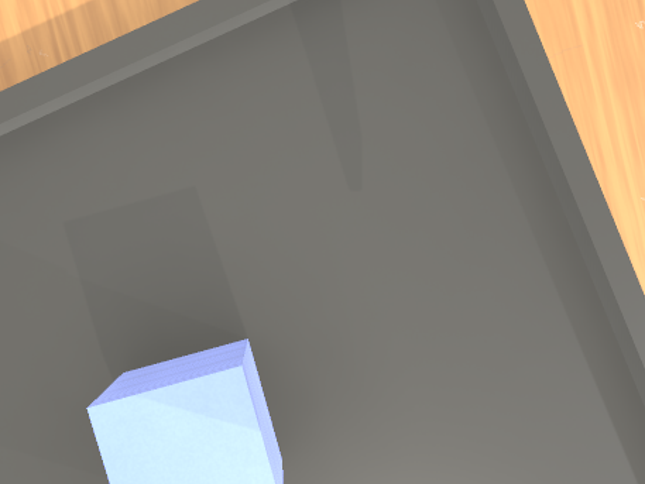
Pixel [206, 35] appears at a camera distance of eighteen centimetres.
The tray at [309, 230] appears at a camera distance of eighteen centimetres.
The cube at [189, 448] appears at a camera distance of fifteen centimetres.
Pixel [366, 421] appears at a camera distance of nineteen centimetres.
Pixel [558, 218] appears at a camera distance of nineteen centimetres.
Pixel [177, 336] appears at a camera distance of eighteen centimetres.
